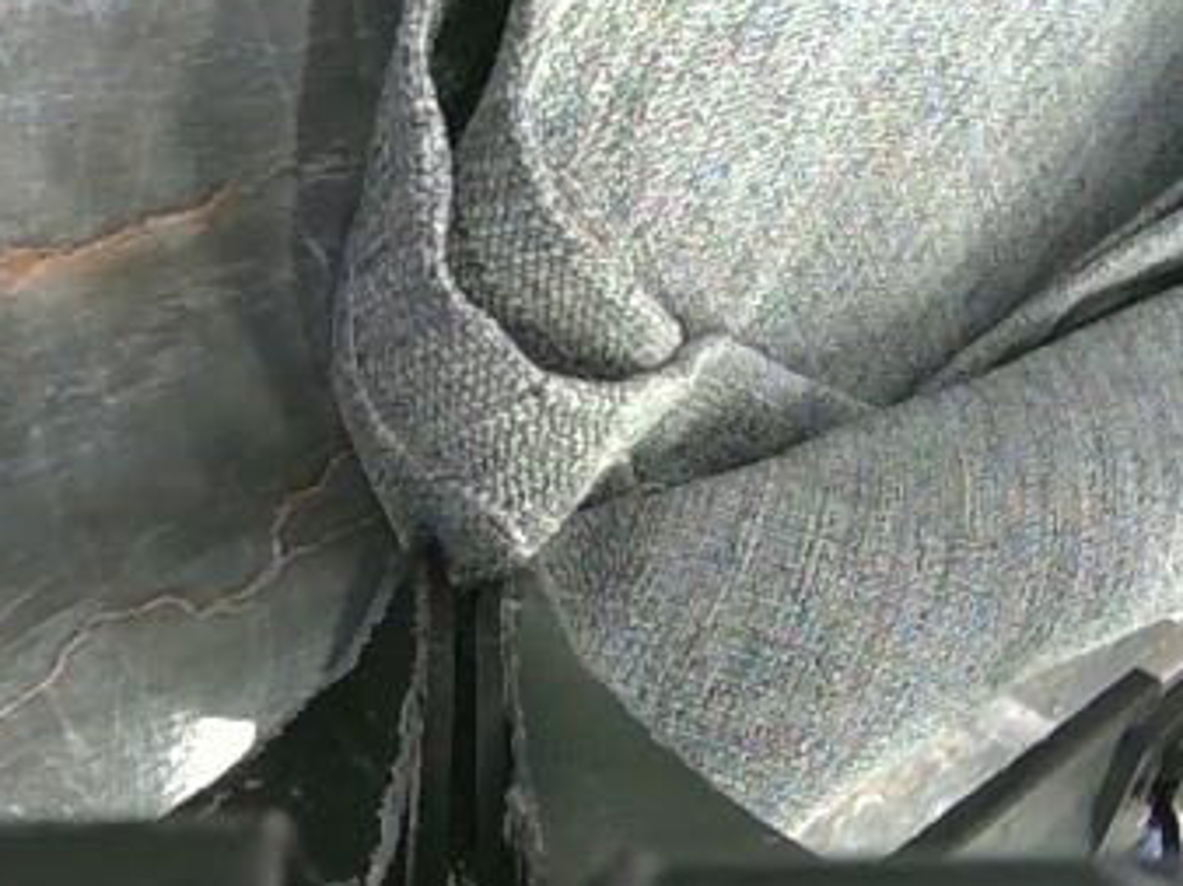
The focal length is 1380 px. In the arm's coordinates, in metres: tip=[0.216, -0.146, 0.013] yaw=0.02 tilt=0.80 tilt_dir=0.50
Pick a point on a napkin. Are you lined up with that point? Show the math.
Napkin: at (922, 159)
Where the gripper would land if lowered vertically: (423, 547)
Gap right in the picture: about 0.091 m
Gap up in the picture: about 0.022 m
Picture right, in the arm's axes = (cos(yaw), sin(yaw)) = (cos(0.02), sin(0.02)) = (1.000, 0.020)
Picture up, in the arm's axes = (-sin(yaw), cos(yaw)) = (-0.020, 1.000)
Move = gap right * picture right + gap up * picture up = 0.091 * (1.000, 0.020) + 0.022 * (-0.020, 1.000) = (0.091, 0.024) m
Goal = tip + move = (0.216, -0.146) + (0.091, 0.024) = (0.307, -0.122) m
Distance to move = sqrt(0.091^2 + 0.024^2) = 0.094 m
Lined up (within 0.02 m)? 0.094 >= 0.02, so no
